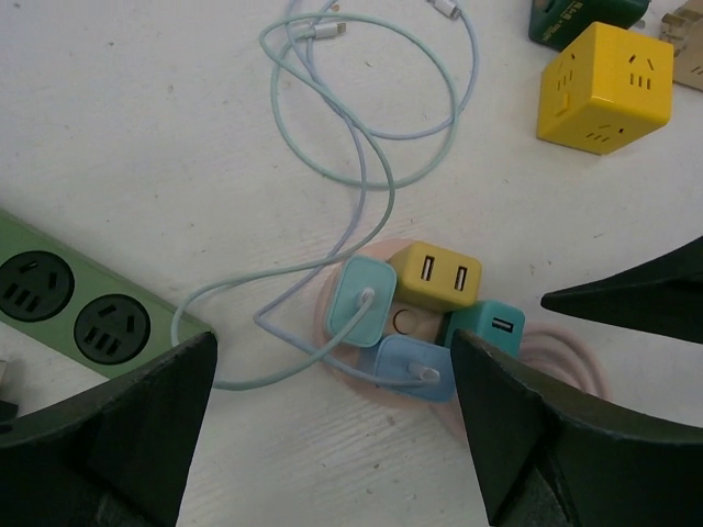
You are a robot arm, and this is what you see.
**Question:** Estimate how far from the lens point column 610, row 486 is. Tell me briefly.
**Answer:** 2.4 in, roughly.

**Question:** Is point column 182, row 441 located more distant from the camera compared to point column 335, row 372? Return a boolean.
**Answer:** False

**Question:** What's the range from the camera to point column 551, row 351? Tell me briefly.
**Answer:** 11.7 in from the camera.

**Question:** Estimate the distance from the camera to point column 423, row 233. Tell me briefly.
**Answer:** About 11.5 in from the camera.

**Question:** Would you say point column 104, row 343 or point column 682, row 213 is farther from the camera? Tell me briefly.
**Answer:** Point column 682, row 213 is deeper.

